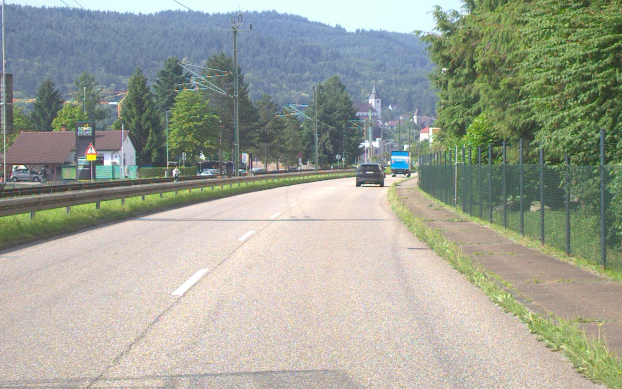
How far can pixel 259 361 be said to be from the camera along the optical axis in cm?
1101

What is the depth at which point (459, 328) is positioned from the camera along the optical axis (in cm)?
1335

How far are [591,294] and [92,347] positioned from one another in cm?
629

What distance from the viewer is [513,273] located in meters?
18.9

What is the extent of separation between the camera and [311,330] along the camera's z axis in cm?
1300

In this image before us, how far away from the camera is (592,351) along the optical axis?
11143 millimetres

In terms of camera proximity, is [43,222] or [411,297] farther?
[43,222]

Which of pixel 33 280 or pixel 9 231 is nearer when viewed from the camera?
pixel 33 280

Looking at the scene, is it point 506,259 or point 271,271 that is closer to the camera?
point 271,271

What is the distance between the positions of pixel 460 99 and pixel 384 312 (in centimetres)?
4024

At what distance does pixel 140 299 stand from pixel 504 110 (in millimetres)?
21544

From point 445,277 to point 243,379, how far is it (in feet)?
30.5

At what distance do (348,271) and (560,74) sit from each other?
14.1 ft

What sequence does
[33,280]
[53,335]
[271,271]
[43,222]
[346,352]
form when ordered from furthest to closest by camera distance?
[43,222] > [271,271] > [33,280] > [53,335] > [346,352]

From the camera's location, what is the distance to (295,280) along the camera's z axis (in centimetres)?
1853

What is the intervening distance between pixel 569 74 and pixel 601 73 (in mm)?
1109

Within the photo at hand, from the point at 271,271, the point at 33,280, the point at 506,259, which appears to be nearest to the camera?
the point at 33,280

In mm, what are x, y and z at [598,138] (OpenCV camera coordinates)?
(4182, -813, 20879)

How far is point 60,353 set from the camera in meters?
11.4

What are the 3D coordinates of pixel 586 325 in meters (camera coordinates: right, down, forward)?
(2.47, 1.17, 12.87)

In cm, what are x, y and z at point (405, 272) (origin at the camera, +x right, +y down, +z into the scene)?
(130, 107, 1982)

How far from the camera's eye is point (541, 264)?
66.1 feet

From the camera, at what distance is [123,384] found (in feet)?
32.5
